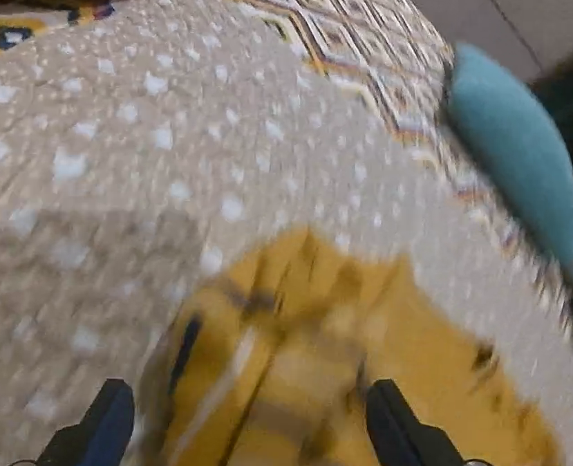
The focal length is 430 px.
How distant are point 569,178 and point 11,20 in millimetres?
833

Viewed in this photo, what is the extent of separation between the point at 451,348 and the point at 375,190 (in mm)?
147

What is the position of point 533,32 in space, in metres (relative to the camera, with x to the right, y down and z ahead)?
(1.173, -0.963, 1.613)

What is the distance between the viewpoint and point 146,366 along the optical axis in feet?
0.534

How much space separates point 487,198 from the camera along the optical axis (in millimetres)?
613

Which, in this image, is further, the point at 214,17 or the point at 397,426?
the point at 214,17

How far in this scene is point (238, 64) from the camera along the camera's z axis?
1.052 feet

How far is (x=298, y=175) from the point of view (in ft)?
0.979

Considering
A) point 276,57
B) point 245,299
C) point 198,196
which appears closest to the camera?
point 245,299

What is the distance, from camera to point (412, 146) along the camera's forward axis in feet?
1.620

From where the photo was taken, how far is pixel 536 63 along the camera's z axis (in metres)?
1.710

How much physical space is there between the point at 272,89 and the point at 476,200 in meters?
0.369

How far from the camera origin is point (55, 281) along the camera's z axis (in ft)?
0.501

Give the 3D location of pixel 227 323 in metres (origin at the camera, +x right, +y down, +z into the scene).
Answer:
(-0.023, 0.036, 0.168)

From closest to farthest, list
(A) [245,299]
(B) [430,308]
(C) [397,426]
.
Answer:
1. (C) [397,426]
2. (A) [245,299]
3. (B) [430,308]

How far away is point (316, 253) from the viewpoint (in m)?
0.233

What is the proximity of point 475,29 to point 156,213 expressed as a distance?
2.013 metres

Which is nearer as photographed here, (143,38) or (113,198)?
(113,198)

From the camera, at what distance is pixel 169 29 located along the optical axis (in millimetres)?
290

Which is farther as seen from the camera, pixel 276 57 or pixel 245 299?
pixel 276 57

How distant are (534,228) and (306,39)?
0.526 m

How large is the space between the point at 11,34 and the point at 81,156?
4.20 inches

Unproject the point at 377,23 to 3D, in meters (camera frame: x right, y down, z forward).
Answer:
(0.177, -0.401, 0.734)
